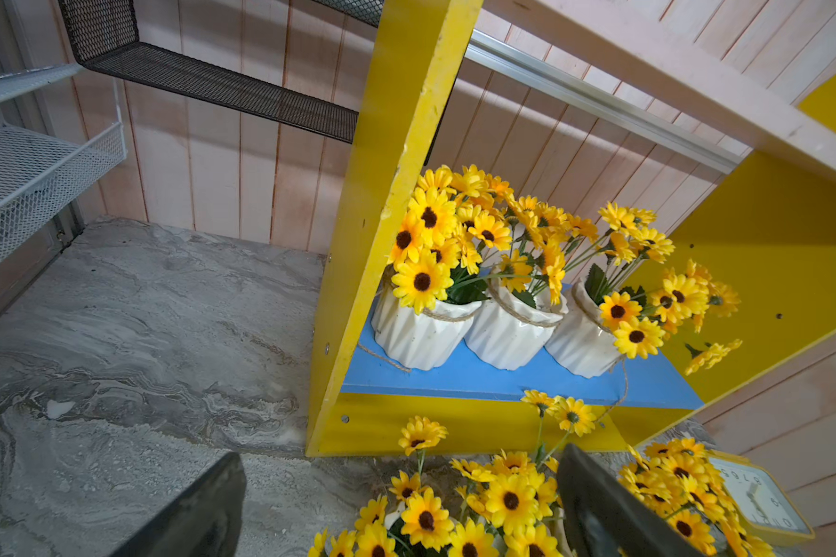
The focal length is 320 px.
Q1. quick check: the sunflower pot @ (580, 346) left or right of the tool tip
Use a full sentence.
A1. Aligning the TCP with the sunflower pot @ (580, 346) requires a shift to the right.

Q2. Euclidean distance, fingertips → the blue board @ (463, 377)? Reply in plain English.
A2. Straight-line range from the fingertips to the blue board @ (463, 377): 23.2 cm.

Q3. Gripper pointing at the twine @ (508, 306) with under 5 cm of offset from its axis? Reply YES or NO.
A3. NO

